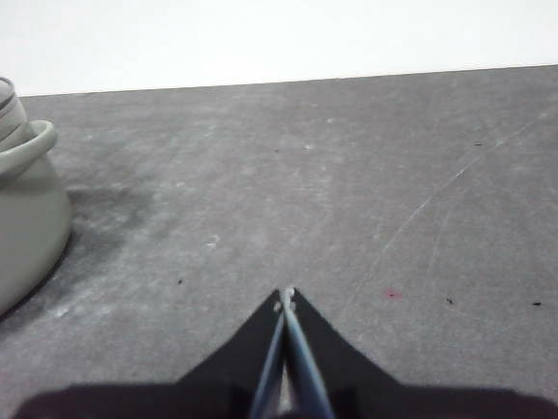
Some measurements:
farther from viewpoint the surface at (323, 80) vs the surface at (174, 193): the surface at (323, 80)
distance camera to the surface at (207, 206): 431 millimetres
distance camera to the surface at (507, 174): 413 millimetres
